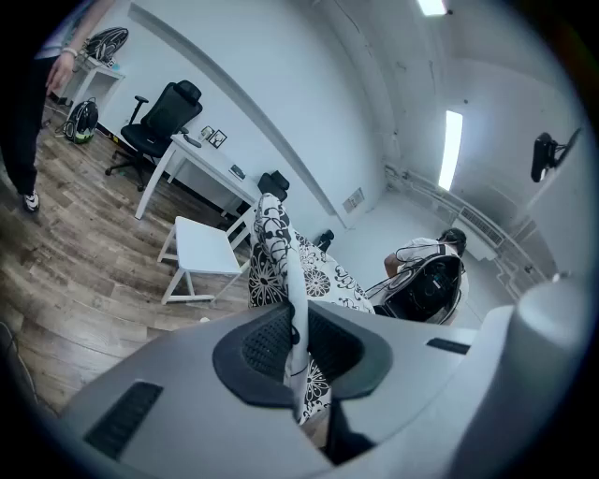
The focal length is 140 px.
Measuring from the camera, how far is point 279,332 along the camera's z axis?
8.2 cm

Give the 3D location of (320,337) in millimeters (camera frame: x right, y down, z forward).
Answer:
(14, 67, 82)

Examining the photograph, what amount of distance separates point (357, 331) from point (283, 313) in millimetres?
48

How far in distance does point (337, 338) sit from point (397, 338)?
0.105 feet

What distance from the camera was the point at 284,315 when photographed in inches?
3.46

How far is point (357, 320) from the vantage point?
0.073m

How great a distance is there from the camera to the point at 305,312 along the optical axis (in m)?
0.095

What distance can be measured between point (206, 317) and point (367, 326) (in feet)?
3.663

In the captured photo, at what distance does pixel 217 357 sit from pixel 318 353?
0.072 m

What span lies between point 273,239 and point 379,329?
3.63 inches

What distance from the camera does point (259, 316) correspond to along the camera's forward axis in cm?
7.9

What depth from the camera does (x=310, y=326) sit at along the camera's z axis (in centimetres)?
9.4

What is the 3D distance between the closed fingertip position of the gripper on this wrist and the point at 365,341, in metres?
0.062

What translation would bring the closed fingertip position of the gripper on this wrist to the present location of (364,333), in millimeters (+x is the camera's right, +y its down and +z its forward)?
(25, -5, -51)

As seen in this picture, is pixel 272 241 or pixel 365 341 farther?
pixel 272 241

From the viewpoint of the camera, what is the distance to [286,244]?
11.0cm

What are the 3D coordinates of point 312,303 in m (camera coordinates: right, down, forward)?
(0.010, 0.049, 0.098)

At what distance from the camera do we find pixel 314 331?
89 millimetres

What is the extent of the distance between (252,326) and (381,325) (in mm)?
71

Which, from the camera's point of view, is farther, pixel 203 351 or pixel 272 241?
pixel 272 241

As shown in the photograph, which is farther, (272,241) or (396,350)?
(272,241)

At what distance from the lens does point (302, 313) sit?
95 millimetres

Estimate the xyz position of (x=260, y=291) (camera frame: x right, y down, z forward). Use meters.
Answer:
(-0.034, 0.048, 0.119)

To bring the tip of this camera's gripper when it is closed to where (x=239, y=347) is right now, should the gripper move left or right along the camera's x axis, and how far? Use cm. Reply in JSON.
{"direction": "left", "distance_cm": 3.5}
